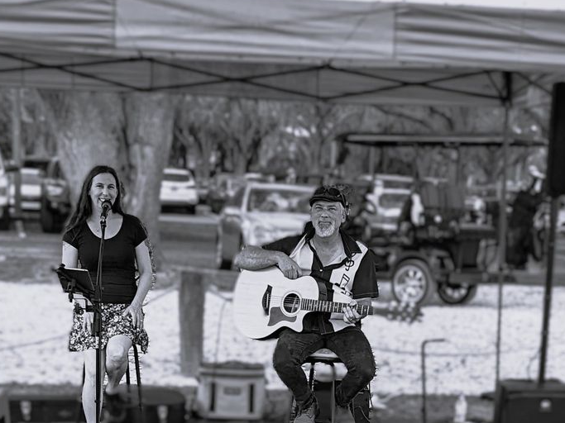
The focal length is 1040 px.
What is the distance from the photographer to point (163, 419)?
48.7 feet

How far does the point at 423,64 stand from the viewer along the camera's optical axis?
18.0 feet

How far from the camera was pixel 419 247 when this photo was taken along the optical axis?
8.78 ft

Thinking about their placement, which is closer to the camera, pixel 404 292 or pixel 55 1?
pixel 404 292

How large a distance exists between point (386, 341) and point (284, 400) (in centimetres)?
572

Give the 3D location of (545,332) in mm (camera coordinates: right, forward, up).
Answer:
(2344, 9436, -1081)

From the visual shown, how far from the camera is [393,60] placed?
5.11m

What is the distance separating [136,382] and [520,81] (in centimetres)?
689

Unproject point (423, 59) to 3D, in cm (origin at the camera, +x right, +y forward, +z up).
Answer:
(71, 532, 77)

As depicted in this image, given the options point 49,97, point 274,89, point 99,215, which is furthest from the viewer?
point 274,89

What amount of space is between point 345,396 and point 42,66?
3832 millimetres

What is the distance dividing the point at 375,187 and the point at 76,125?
9.06 feet

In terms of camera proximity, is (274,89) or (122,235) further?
(274,89)

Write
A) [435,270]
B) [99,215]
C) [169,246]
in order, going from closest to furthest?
1. [99,215]
2. [435,270]
3. [169,246]

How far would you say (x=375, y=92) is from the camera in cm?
777

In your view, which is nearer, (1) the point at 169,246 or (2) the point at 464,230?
(2) the point at 464,230

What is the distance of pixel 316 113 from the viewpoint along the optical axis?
68.9m

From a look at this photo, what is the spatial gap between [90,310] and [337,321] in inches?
10.4

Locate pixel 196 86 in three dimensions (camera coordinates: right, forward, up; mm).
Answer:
(-577, 6987, 841)

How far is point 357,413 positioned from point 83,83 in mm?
4646

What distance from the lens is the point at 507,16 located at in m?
5.09

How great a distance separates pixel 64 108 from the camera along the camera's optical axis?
425cm

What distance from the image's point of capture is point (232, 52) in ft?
16.5
